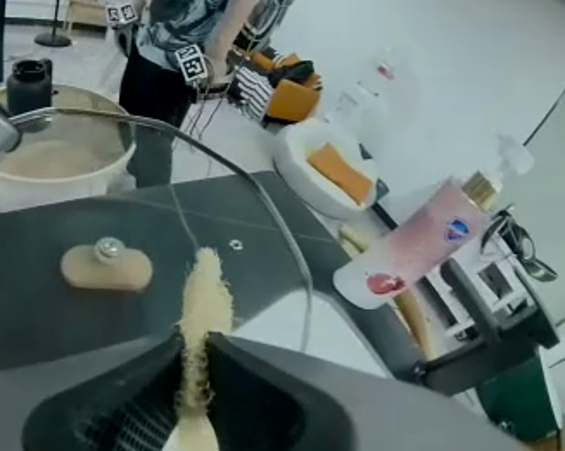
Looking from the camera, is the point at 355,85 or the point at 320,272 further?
the point at 355,85

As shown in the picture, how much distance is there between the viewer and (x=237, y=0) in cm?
56.4

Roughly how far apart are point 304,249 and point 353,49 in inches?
116.48

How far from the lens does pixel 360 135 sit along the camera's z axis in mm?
2634

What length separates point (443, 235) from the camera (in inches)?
10.75

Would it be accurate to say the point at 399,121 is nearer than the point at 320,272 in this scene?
No

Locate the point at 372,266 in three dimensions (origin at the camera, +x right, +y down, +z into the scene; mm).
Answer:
(108, 49, 318)

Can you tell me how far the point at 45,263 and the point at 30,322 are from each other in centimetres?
5.3

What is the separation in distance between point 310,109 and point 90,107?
257.3cm

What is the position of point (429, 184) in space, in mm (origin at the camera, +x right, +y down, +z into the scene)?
(1413, -371, 2463)

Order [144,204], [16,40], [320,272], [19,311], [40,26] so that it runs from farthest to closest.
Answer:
1. [40,26]
2. [16,40]
3. [320,272]
4. [144,204]
5. [19,311]

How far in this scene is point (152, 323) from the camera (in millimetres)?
194

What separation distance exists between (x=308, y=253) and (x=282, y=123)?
9.299 feet

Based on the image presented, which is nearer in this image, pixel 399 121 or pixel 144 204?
pixel 144 204

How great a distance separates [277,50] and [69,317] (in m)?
3.649

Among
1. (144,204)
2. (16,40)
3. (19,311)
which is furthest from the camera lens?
(16,40)

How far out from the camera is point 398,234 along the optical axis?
0.306m

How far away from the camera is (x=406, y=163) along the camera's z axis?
2532 millimetres

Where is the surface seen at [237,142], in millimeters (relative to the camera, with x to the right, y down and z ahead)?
(-369, -723, 2178)

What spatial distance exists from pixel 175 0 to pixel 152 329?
843mm

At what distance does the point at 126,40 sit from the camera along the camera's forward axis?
2.251 feet

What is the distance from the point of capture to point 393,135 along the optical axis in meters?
2.543

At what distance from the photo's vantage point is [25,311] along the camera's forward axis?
13.2 cm
